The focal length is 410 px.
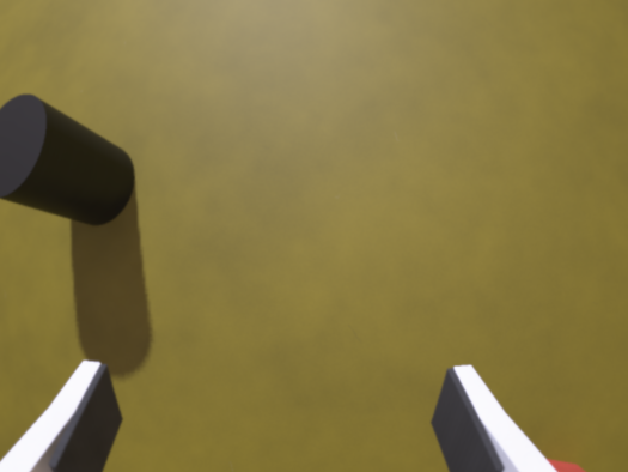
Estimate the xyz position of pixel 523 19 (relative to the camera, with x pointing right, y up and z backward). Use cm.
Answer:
(11.6, 11.7, -18.6)

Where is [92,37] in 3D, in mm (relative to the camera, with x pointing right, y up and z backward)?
(-144, 132, -225)

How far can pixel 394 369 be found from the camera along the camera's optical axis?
17.1 cm

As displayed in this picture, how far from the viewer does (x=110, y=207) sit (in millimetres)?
191

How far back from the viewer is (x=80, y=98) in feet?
0.71

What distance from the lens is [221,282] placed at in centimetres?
18.7

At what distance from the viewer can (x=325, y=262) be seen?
0.18 m

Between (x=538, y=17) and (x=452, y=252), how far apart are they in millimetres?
143

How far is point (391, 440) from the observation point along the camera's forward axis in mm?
166

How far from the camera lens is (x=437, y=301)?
0.567ft

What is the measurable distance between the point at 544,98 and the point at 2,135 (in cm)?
25.3

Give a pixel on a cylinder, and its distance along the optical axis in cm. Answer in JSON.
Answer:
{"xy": [53, 163], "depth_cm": 14.1}

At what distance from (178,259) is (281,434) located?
0.10 m

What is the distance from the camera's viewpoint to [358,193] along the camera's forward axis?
0.18 m

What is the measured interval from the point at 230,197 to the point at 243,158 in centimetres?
2.0
